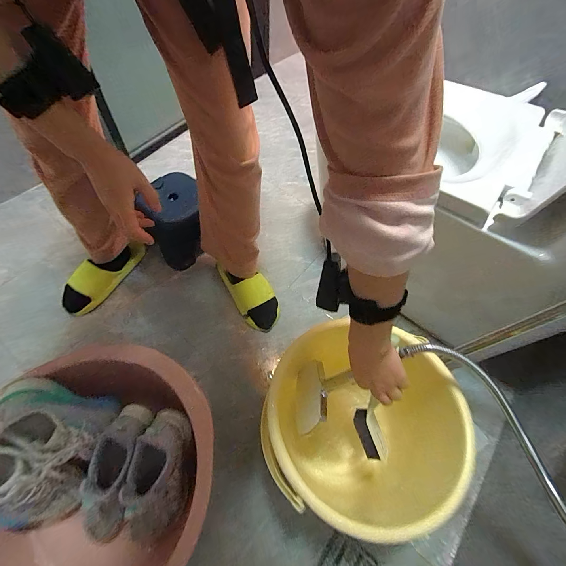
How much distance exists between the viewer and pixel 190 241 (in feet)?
3.048

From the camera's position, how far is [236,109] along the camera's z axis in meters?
0.466

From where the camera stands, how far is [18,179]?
0.974 m

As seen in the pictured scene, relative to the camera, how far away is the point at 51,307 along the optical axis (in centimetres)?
84.6

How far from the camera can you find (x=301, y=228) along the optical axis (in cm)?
100.4

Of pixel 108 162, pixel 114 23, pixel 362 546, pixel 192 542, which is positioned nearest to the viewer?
pixel 108 162

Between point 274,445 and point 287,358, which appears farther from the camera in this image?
point 287,358

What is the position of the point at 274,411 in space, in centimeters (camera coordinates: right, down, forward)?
(-1.3, 19.7, 45.3)

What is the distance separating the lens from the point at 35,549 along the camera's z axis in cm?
51.9

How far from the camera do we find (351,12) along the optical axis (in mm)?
153

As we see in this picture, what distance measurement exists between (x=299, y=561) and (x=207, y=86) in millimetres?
868

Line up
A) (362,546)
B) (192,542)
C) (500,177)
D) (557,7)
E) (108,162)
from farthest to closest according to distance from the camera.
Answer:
(557,7) > (362,546) > (500,177) > (192,542) > (108,162)

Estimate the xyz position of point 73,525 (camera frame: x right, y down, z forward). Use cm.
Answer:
(-41.0, 47.5, 57.8)

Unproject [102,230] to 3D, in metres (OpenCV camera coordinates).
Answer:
(-0.454, -0.131, 0.743)

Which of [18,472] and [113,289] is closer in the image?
[18,472]

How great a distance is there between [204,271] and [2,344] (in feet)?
1.772

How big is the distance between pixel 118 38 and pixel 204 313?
40.17 inches

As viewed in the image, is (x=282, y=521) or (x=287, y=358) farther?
(x=282, y=521)

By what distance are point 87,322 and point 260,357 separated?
0.481 m

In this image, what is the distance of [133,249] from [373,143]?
865 mm

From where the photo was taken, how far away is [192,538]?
448mm

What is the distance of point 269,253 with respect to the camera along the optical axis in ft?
3.109

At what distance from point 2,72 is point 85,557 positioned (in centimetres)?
78.2
